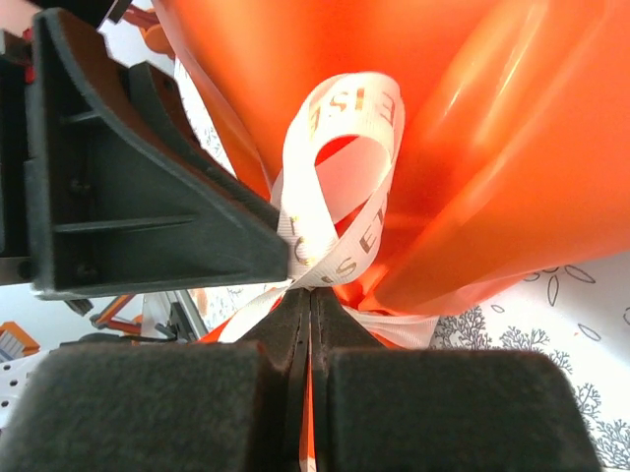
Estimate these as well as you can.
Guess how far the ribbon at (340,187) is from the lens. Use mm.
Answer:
About 126 mm.
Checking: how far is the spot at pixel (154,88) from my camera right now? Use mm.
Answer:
About 156 mm.
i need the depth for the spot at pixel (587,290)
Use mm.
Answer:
About 131 mm.
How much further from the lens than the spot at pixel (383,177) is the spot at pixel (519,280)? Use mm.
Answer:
About 35 mm.
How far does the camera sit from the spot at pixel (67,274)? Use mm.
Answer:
About 130 mm.
